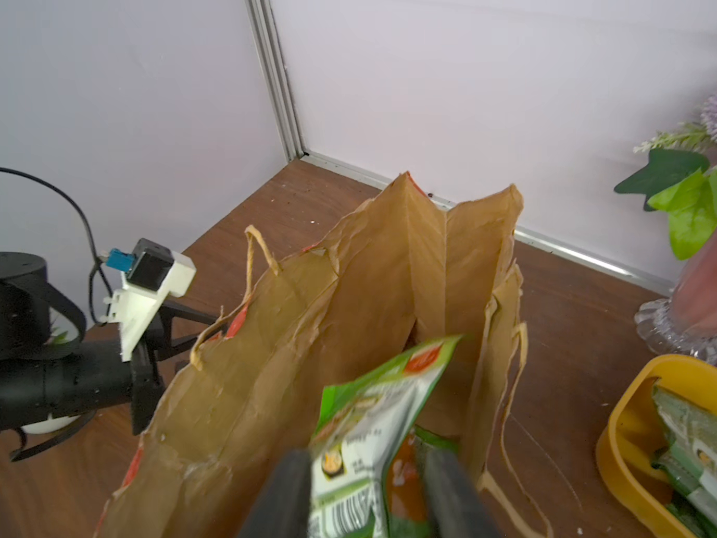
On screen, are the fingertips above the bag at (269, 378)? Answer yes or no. No.
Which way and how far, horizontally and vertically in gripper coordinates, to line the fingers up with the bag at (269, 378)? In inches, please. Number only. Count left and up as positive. +2.5, -4.0
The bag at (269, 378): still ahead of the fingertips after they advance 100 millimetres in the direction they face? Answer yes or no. Yes.
